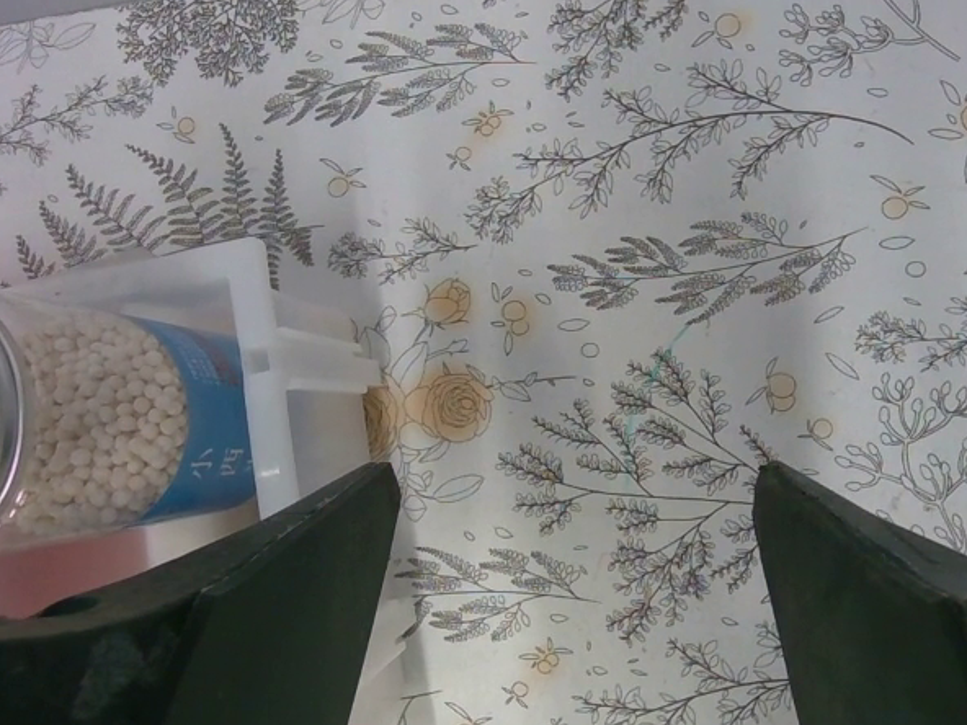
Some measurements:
- required lateral move for the jar: left
- TCP to the jar along tool axis (m): 0.010
